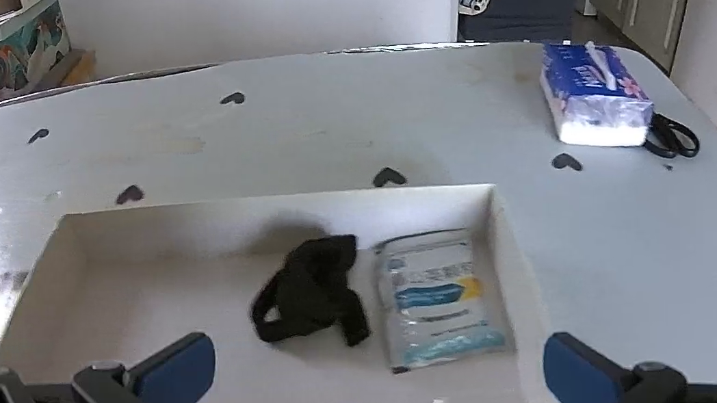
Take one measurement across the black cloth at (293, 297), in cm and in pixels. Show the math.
Physical size ≈ 6.4 cm
Opposite edges: (251, 304), (352, 289)
Size in the image = √((352 - 251)² + (304 - 289)²) = 102 px
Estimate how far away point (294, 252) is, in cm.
32.1
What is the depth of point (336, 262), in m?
0.319
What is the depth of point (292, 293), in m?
0.292
